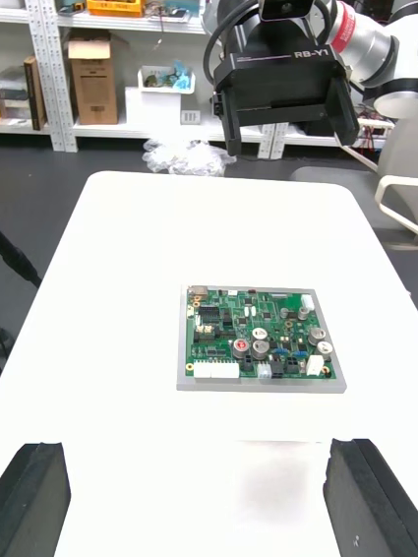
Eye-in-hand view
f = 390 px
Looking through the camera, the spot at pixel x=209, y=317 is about 51 centimetres away.
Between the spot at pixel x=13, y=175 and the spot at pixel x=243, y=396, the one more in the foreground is the spot at pixel x=243, y=396.
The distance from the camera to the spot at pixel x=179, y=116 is 251 centimetres.
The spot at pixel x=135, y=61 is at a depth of 244 centimetres.
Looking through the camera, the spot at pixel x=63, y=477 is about 10 centimetres away.
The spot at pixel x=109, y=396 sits 57 centimetres from the camera.
